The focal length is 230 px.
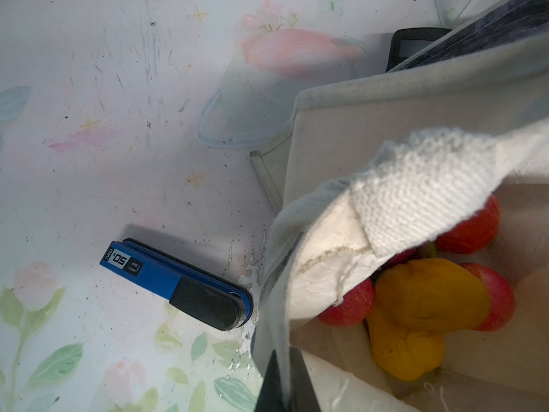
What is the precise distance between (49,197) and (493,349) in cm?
46.4

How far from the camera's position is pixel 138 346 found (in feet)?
0.79

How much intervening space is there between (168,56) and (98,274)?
26.8 cm

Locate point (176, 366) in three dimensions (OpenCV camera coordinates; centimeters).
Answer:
(-10.5, 16.0, 23.9)

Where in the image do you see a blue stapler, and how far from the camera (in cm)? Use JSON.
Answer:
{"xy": [178, 281], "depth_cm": 21.3}

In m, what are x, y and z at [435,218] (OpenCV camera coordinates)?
(0.044, 0.003, 0.061)

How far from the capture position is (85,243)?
263mm

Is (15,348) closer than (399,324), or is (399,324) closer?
(399,324)

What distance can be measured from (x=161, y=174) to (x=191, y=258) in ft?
0.34

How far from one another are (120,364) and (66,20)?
40.1 centimetres

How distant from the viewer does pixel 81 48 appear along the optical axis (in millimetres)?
321

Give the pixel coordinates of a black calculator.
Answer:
(417, 42)

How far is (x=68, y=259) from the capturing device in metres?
0.26

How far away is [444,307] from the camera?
15.5 centimetres

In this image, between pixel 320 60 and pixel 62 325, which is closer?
pixel 62 325

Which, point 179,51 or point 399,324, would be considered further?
point 179,51

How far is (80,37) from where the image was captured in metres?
0.33

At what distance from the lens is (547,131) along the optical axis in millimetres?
55

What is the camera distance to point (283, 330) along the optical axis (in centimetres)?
7.1
